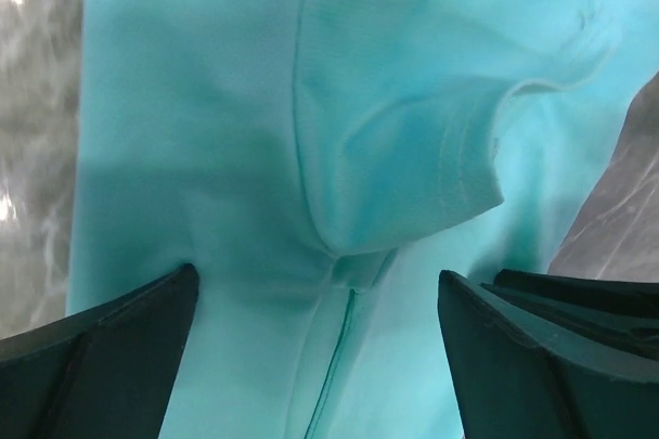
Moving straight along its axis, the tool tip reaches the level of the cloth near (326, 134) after 4 cm.
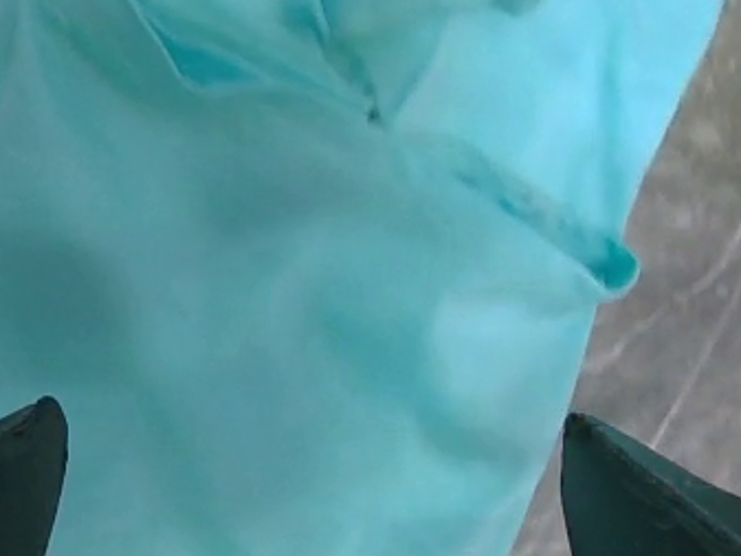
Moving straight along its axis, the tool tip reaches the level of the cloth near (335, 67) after 12 cm.
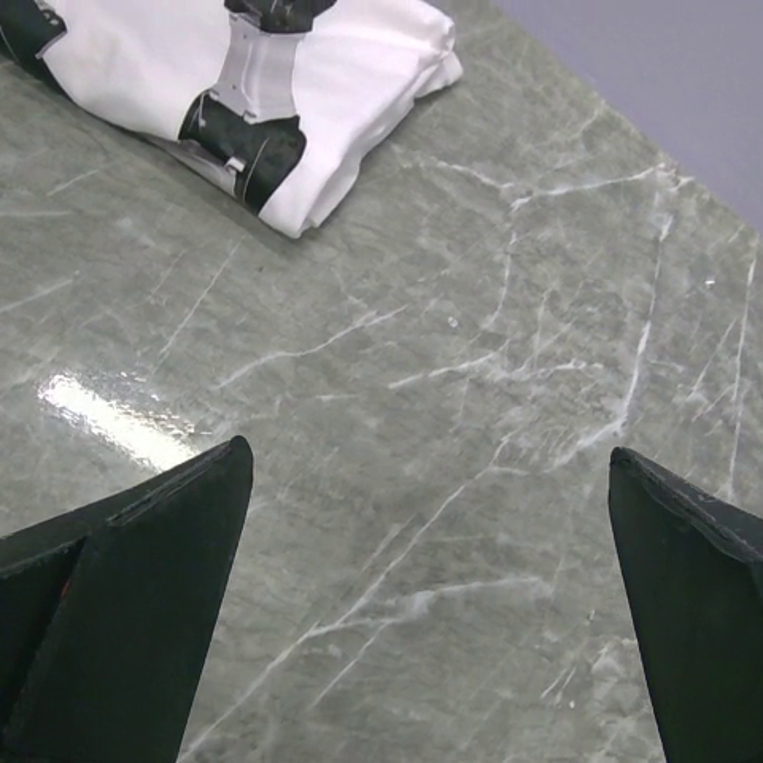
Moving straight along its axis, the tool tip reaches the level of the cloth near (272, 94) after 27 cm.
